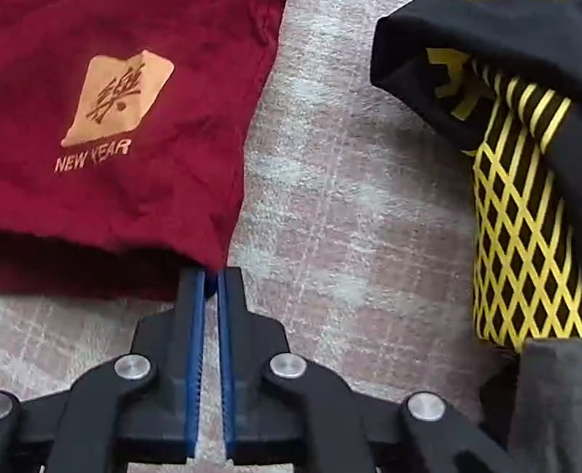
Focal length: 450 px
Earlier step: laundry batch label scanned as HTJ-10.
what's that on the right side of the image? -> It's a black piece of fabric with a yellow criss-cross pattern, probably clothing.
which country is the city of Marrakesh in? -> Marrakesh is in Morocco.
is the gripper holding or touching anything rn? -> The jaw tips are right at the edge of the dark red fabric and seem to be touching or pinching it.
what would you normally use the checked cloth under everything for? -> covering a bed or other surface
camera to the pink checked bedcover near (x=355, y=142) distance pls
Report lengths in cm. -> 19.3cm
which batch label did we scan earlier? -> HTJ-10
